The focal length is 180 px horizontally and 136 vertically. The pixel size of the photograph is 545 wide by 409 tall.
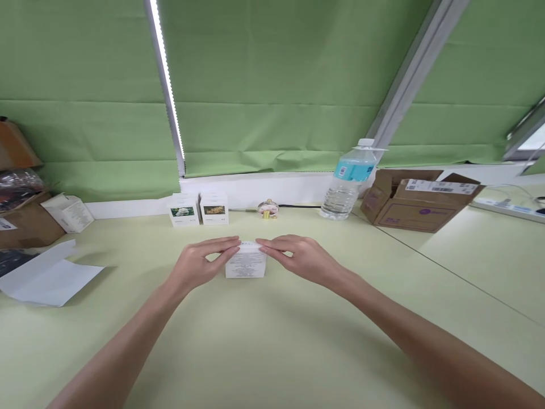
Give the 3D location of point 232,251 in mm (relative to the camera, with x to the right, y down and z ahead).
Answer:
(-69, 106, 300)

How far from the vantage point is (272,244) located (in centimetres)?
31.4

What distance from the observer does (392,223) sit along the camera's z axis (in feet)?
2.049

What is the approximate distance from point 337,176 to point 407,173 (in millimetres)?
242

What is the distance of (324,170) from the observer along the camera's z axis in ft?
2.711

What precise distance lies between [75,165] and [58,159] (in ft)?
0.159

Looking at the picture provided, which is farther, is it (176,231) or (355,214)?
(355,214)

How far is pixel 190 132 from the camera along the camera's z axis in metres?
0.531

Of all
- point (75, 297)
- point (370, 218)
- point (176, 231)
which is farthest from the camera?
point (370, 218)

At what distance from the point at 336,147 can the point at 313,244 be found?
62.1 centimetres

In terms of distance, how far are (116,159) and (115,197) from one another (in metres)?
0.146

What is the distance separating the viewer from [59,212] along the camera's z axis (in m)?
0.369

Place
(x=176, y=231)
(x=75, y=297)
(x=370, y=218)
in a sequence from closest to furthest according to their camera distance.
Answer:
(x=75, y=297) < (x=176, y=231) < (x=370, y=218)

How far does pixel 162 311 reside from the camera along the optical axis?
22.0 cm

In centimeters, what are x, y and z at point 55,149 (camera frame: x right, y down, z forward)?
(-59.6, -20.0, 37.5)

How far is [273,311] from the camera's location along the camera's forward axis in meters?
0.310

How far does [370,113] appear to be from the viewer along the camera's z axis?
2.240ft

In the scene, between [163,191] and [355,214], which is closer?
[163,191]

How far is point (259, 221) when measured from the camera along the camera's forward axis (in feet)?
1.903

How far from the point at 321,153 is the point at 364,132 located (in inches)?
6.60

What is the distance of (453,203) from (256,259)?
55.7 centimetres

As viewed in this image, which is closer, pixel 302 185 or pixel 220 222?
pixel 220 222

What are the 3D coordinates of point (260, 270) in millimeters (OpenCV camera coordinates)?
(-27, 174, 364)
